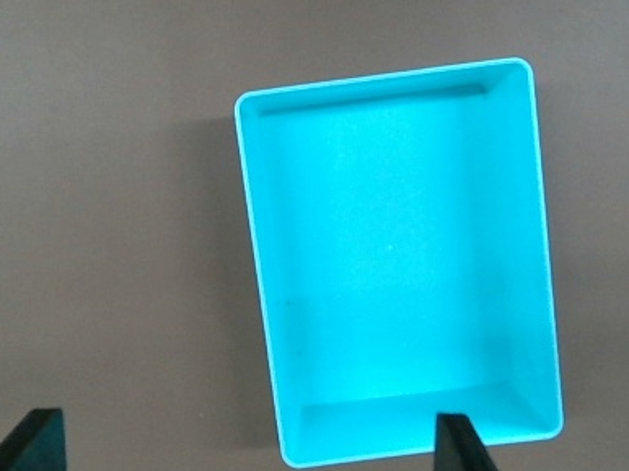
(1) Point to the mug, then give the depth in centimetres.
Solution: I don't see a mug.
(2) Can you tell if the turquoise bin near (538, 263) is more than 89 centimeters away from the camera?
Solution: Nope
